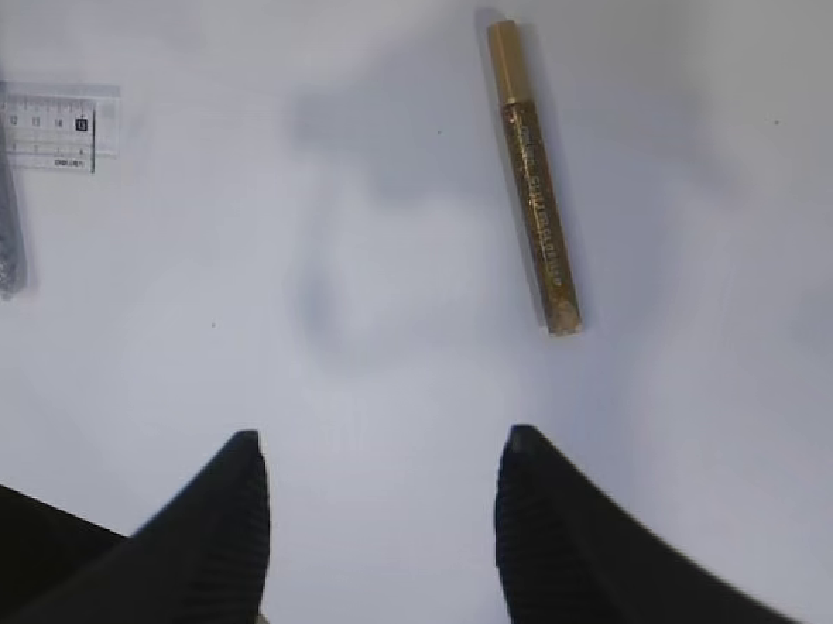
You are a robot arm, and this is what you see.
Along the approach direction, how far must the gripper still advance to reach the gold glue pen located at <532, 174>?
17.4 centimeters
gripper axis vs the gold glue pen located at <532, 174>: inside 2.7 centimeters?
no
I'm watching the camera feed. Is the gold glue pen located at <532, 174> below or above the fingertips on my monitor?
above
